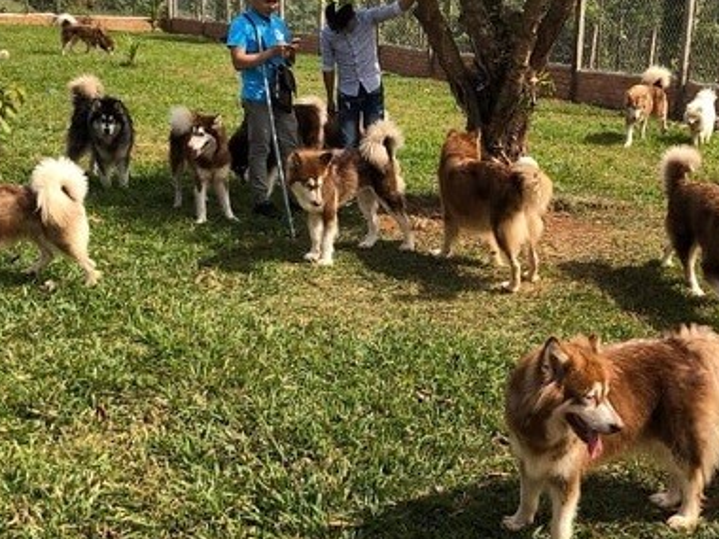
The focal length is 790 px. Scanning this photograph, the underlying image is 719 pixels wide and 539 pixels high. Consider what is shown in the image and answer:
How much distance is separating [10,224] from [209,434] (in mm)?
3034

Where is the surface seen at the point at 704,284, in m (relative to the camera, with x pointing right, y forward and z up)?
(3.02, 6.74, -0.13)

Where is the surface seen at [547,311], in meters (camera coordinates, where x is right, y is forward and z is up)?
(1.51, 6.27, -0.33)

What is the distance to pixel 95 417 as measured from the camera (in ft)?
15.6

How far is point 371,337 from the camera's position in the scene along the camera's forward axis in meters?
5.85

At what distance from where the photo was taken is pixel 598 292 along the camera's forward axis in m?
6.69

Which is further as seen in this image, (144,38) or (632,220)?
(144,38)

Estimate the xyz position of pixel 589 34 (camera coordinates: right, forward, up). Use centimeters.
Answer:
(533, 1808, 543)

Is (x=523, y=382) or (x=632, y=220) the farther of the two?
(x=632, y=220)

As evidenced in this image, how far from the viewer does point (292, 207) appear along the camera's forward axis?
29.4ft

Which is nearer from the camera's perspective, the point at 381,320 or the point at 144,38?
the point at 381,320

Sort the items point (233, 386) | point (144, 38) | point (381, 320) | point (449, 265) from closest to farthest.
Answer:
point (233, 386), point (381, 320), point (449, 265), point (144, 38)

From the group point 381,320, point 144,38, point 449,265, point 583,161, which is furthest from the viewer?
point 144,38

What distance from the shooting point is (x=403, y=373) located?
5.31 meters

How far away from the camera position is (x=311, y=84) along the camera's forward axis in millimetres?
18646

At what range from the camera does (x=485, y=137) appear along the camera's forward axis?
27.9 feet

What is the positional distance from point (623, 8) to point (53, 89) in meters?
12.1

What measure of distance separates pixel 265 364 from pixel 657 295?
341 cm

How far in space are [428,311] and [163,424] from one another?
246cm

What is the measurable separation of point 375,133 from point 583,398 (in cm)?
502

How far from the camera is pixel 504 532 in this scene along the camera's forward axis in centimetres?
382

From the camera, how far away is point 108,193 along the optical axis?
9.55 metres

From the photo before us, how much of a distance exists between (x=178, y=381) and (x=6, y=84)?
7276 mm
